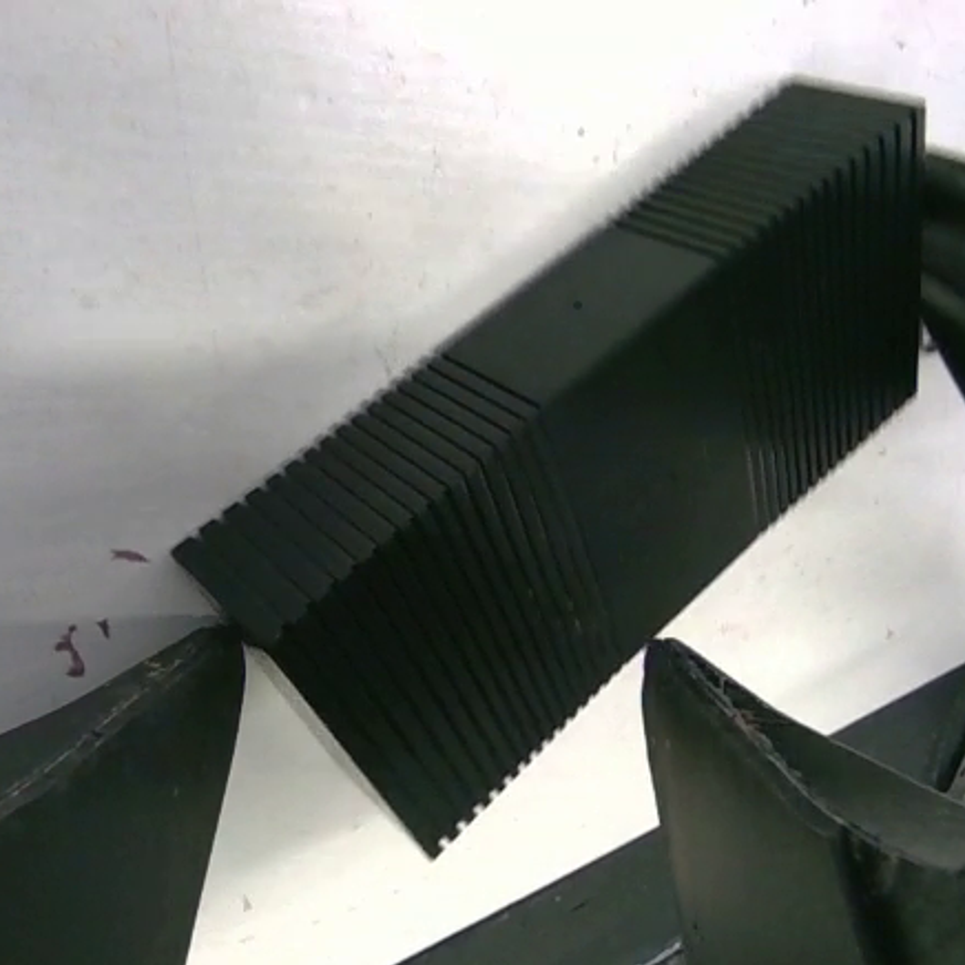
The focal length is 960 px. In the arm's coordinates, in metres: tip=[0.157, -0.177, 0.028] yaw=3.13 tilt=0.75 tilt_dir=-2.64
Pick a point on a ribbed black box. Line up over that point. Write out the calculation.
Ribbed black box: pixel (452, 565)
Spot straight below the gripper: (437, 651)
Offset right in the image ≈ 0.000 m
Offset up in the image ≈ 0.018 m
Image right, in the arm's axes = (cos(yaw), sin(yaw)) = (cos(3.13), sin(3.13)) = (-1.000, 0.012)
Image up, in the arm's axes = (-sin(yaw), cos(yaw)) = (-0.012, -1.000)
Move = offset right * image right + offset up * image up = 0.000 * (-1.000, 0.012) + 0.018 * (-0.012, -1.000) = (0.000, -0.018) m
Goal = tip + move = (0.157, -0.177) + (0.000, -0.018) = (0.157, -0.195) m
Distance to move = sqrt(0.000^2 + (-0.018)^2) = 0.018 m
Lined up to begin with (within 0.02 m)? 0.018 < 0.02, so yes
